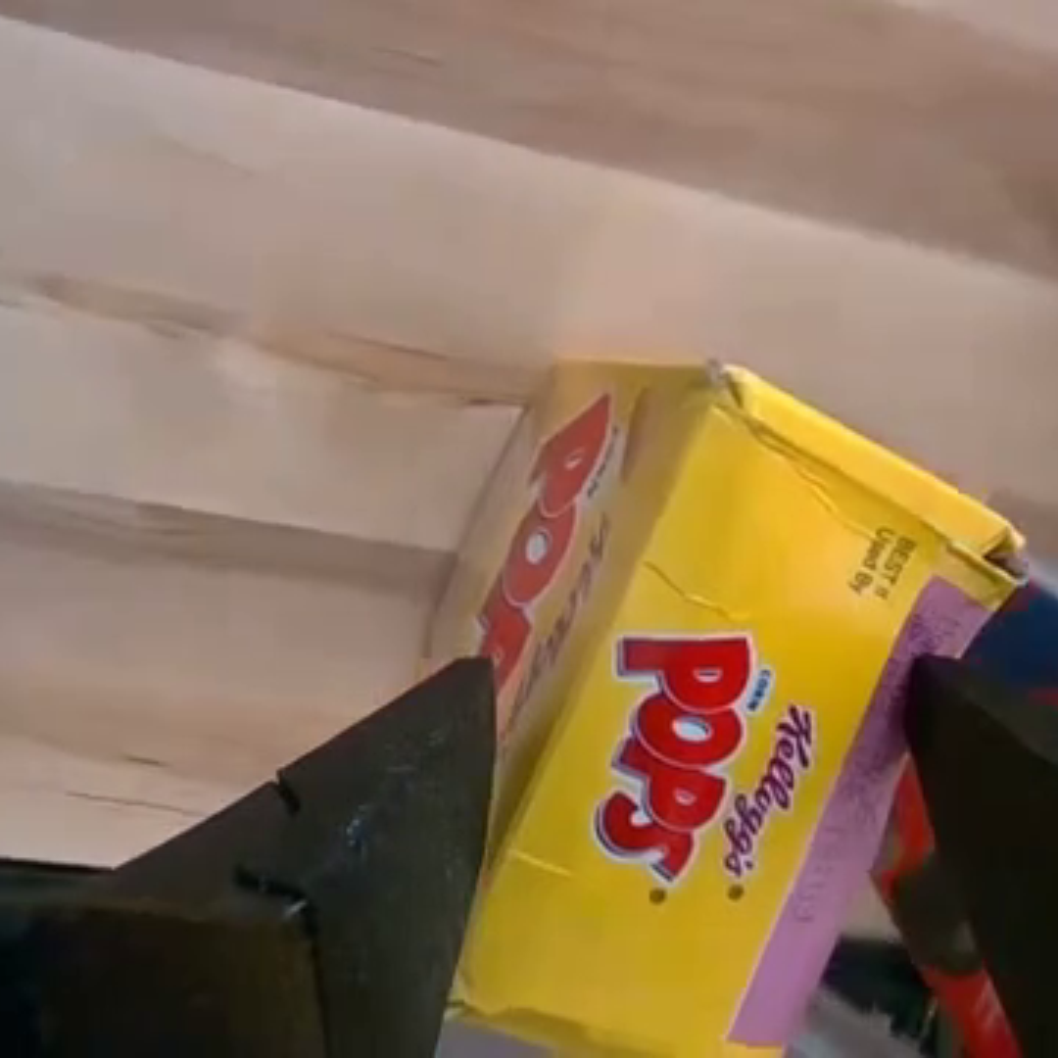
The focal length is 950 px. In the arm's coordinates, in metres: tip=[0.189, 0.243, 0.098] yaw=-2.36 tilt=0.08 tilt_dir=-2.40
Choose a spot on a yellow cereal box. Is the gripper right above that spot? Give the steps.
Yellow cereal box: at (718, 562)
Going straight down, the gripper lands at: (720, 691)
Error right in the image ≈ -0.002 m
Error up in the image ≈ 0.018 m
Image right, in the arm's axes = (cos(yaw), sin(yaw)) = (cos(-2.36), sin(-2.36)) = (-0.710, -0.704)
Image up, in the arm's axes = (-sin(yaw), cos(yaw)) = (0.704, -0.710)
Move = error right * image right + error up * image up = -0.002 * (-0.710, -0.704) + 0.018 * (0.704, -0.710) = (0.014, -0.011) m
New position = tip + move = (0.189, 0.243) + (0.014, -0.011) = (0.203, 0.232) m
Distance to move = sqrt(0.014^2 + (-0.011)^2) = 0.018 m
Lined up (within 0.02 m)? 0.018 < 0.02, so yes
